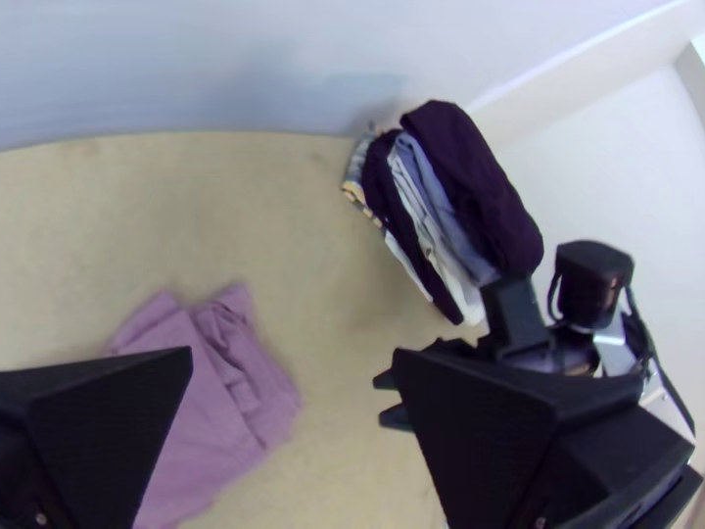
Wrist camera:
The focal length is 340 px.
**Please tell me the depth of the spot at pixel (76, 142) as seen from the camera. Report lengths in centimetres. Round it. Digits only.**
23

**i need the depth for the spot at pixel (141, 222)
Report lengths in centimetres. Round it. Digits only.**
26

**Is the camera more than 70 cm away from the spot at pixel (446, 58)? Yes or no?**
No

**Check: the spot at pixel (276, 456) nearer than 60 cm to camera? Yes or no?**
Yes

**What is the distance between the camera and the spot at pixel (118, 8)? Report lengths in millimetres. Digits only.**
185

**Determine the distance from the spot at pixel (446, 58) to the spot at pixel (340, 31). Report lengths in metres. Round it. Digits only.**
0.27

